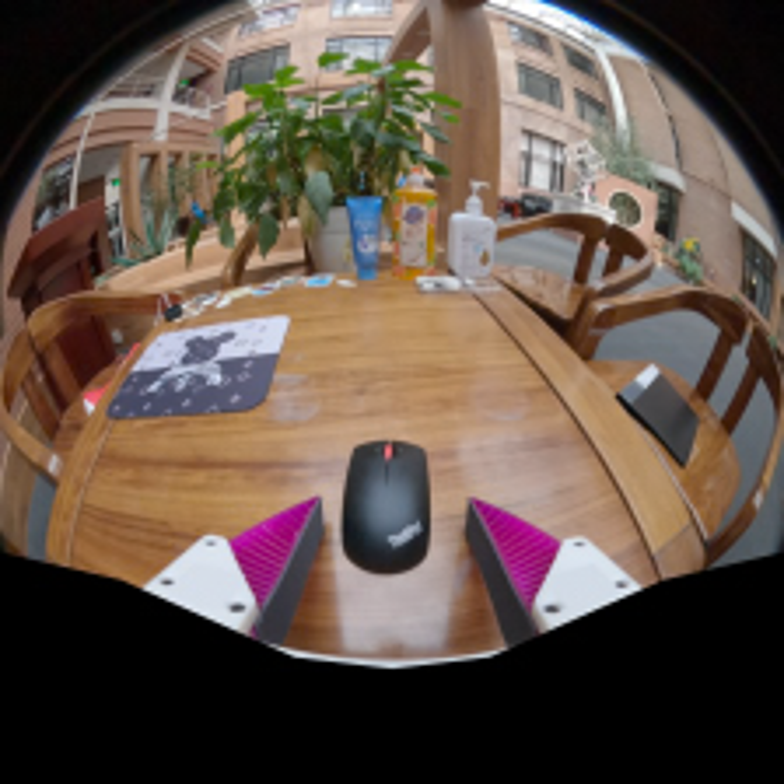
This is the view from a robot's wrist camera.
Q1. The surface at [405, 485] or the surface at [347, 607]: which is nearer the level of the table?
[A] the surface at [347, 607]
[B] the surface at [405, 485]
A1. [A]

